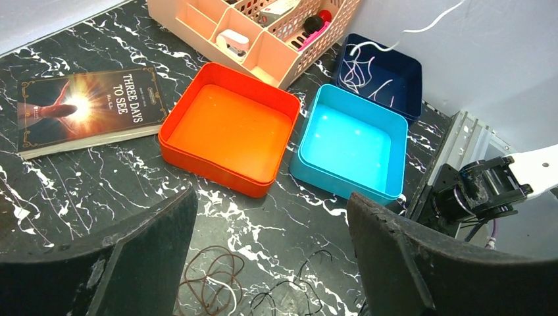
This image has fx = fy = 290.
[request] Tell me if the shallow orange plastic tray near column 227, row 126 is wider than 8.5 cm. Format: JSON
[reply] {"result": true}
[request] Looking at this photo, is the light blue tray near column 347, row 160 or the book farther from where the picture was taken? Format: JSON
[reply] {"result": "light blue tray"}
